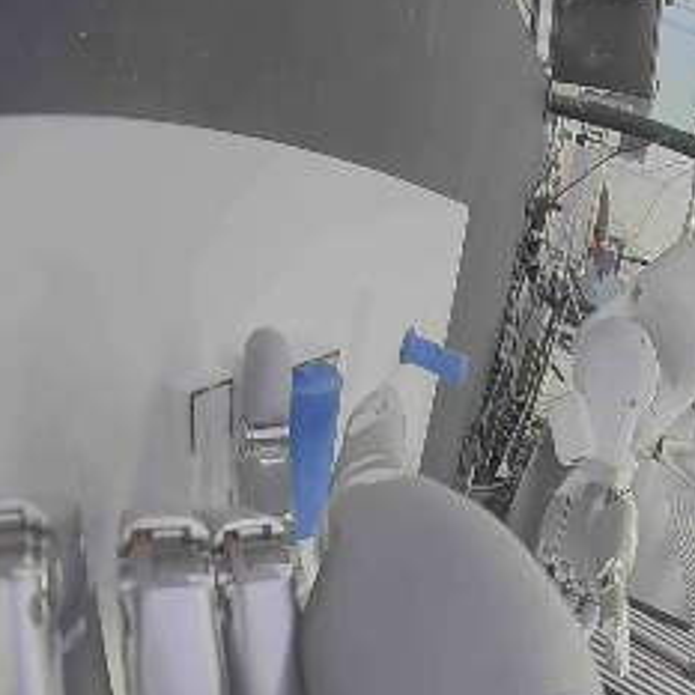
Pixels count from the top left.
Seen from the camera, the blue peg at (314, 434) lies at a depth of 16 centimeters.
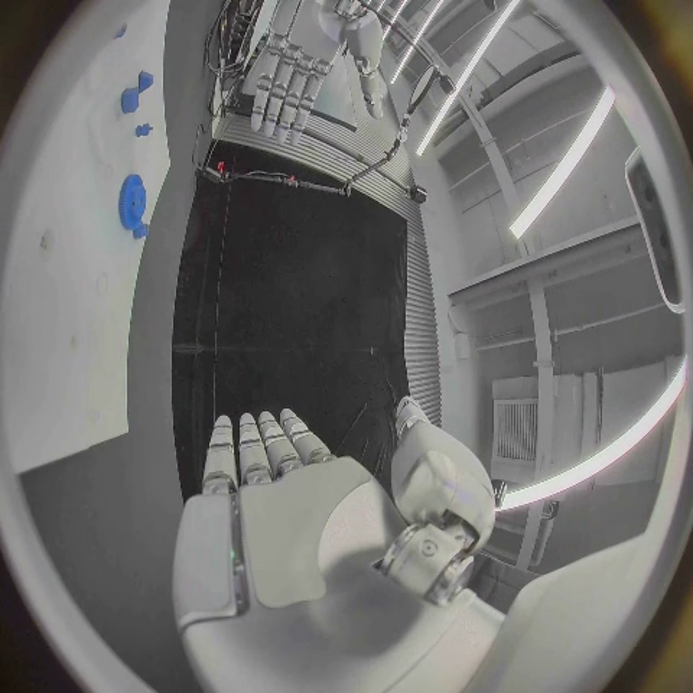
Seen from the camera, the spot at (175, 409) lies at a depth of 71 centimeters.
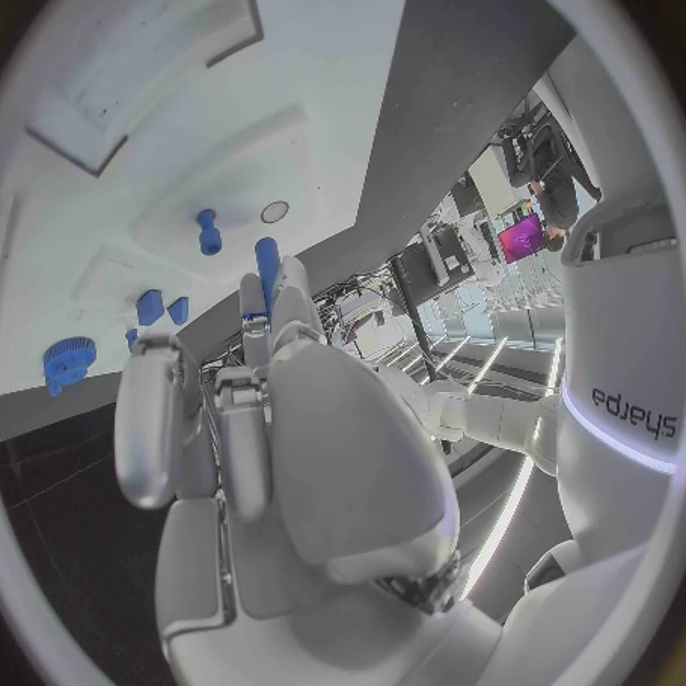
Seen from the camera, the spot at (246, 208) lies at a depth of 11 centimeters.
